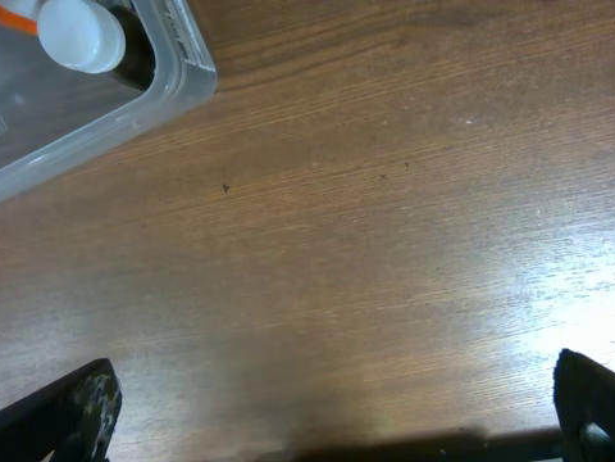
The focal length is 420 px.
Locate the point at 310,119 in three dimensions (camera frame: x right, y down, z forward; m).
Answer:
(0.002, -0.077, 0.289)

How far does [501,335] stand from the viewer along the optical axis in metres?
0.308

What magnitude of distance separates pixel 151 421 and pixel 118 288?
0.424 feet

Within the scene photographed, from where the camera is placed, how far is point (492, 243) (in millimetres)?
292

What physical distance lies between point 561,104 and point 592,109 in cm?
2.0

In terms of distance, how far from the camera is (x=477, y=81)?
267 millimetres

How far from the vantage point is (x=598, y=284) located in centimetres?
28.8

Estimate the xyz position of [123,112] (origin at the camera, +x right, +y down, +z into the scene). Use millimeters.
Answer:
(-89, -58, 204)

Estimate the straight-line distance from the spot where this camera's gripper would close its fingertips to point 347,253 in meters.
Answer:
0.217

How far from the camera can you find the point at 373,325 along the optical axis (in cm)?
32.2

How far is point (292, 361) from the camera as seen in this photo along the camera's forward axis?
0.340 m

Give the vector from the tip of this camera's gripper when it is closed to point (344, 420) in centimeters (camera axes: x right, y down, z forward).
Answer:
(2.8, 12.4, 25.3)

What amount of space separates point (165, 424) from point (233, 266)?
0.169 m

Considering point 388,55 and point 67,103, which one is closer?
point 388,55

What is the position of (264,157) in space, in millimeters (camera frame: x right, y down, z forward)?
(-31, -53, 300)

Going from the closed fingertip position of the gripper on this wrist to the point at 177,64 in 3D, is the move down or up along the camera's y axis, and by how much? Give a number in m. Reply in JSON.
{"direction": "up", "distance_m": 0.120}

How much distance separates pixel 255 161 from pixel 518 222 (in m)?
0.191

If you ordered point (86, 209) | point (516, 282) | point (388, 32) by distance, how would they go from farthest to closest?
point (86, 209) → point (516, 282) → point (388, 32)

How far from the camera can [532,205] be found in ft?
0.924

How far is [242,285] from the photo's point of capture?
0.329 m

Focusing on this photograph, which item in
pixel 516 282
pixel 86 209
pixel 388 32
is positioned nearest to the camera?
pixel 388 32

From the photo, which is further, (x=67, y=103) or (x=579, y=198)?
(x=67, y=103)

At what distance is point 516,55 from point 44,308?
0.416 meters

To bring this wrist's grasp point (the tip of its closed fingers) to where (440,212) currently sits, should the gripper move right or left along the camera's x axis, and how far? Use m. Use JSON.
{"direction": "right", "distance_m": 0.092}

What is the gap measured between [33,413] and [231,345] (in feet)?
0.932

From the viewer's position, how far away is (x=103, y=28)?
19.5 centimetres

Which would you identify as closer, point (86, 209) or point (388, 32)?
point (388, 32)
